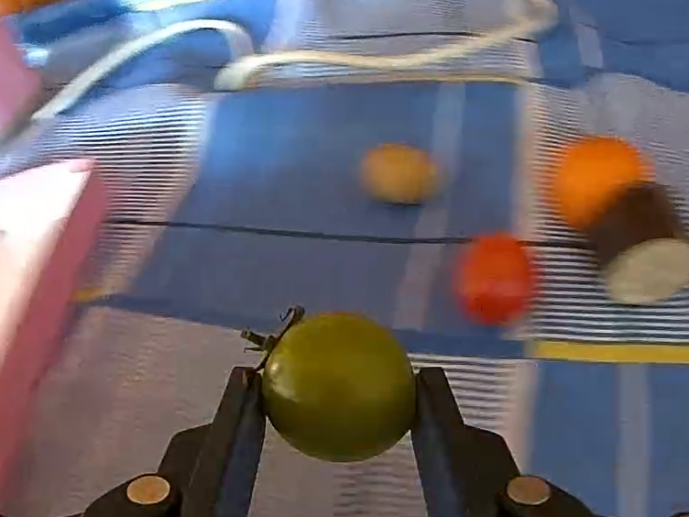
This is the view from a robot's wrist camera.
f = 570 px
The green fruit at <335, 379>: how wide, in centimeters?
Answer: About 3 cm.
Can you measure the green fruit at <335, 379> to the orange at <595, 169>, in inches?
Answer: About 5 in.
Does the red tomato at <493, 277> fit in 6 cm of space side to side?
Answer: Yes.
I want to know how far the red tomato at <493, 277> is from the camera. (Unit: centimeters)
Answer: About 18 cm.
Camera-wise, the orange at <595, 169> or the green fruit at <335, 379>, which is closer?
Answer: The green fruit.
